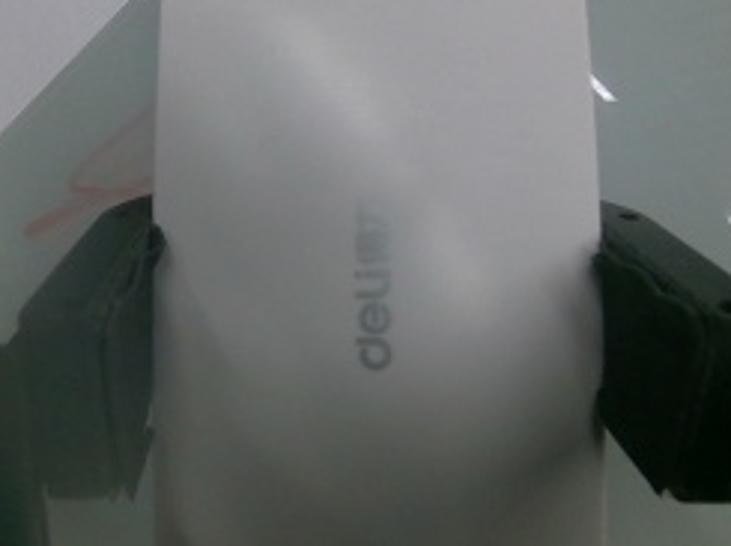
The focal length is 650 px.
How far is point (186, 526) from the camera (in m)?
0.085
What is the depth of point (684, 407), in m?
0.070
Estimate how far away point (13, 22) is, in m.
0.316
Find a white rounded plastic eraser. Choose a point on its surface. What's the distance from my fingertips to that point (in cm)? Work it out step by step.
Where the fingertips would meet: at (357, 237), depth: about 11.2 cm
White rounded plastic eraser: at (374, 162), depth: about 8.7 cm
Forward = object depth - fingertip depth = 8.7 - 11.2 = -2.5 cm
Right of the fingertips: about 0.0 cm
Down from the fingertips: about -1.1 cm
Total distance = sqrt(forward^2 + right^2 + down^2) = sqrt((-2.5)^2 + 0.0^2 + (-1.1)^2) = 2.7 cm
